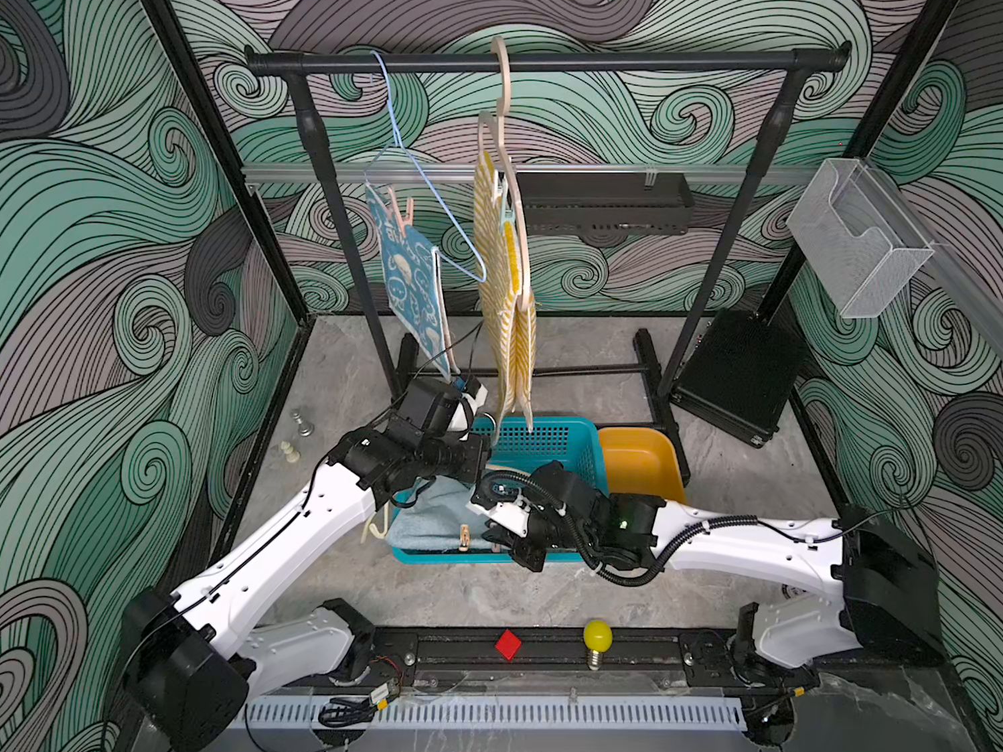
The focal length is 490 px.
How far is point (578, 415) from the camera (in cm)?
104.6
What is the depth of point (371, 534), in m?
0.768
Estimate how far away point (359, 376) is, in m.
1.119
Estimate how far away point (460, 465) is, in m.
0.670
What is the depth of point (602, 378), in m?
1.117
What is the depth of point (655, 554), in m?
0.536
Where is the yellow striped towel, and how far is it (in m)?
(513, 334), 0.641 m
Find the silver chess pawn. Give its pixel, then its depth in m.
(306, 429), 1.004 m
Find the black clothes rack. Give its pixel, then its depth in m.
(668, 375), 0.976 m
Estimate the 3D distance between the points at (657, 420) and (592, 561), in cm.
49.8
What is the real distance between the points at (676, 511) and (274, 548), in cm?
41.6
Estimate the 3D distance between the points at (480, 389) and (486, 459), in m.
0.118
